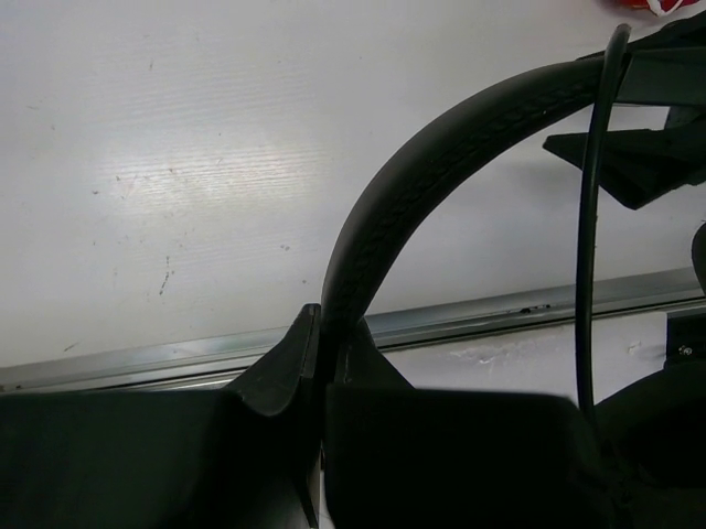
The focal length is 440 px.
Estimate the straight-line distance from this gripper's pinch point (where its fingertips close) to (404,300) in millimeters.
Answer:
322

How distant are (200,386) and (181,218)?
6.95 inches

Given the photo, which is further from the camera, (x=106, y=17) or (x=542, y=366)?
(x=542, y=366)

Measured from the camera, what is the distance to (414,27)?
421 millimetres

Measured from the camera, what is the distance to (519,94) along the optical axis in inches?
3.63

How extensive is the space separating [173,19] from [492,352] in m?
0.464

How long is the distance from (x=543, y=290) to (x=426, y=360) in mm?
152

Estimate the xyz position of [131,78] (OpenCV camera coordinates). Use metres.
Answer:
(-0.208, -0.179, 0.404)

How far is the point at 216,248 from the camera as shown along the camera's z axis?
43.7cm

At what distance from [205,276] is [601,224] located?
1.406 feet

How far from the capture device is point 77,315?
17.04 inches

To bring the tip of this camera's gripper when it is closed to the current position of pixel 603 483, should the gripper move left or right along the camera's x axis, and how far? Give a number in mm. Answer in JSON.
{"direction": "right", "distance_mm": 24}

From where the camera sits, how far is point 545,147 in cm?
31.4

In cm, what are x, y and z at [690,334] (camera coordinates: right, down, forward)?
(38.7, 7.6, 49.2)

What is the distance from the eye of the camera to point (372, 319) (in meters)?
0.465

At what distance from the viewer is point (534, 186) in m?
0.459

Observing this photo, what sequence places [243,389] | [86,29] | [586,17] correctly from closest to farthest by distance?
[243,389]
[86,29]
[586,17]

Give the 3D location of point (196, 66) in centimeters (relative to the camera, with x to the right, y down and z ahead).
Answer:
(-14.8, -19.2, 40.8)

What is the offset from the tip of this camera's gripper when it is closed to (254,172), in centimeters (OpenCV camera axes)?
(-9.2, -11.2, 27.9)

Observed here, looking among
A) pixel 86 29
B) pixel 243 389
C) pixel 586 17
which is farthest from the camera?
pixel 586 17

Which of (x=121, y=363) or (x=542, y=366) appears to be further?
(x=542, y=366)

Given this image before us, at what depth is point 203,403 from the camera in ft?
0.121

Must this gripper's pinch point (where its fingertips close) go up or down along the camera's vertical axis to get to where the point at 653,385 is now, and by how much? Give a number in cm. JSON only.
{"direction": "down", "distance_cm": 2.7}

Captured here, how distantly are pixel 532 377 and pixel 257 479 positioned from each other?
493 millimetres

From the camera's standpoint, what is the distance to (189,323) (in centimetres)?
44.6

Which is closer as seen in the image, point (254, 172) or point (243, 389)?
point (243, 389)

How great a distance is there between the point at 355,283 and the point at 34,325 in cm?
45.9
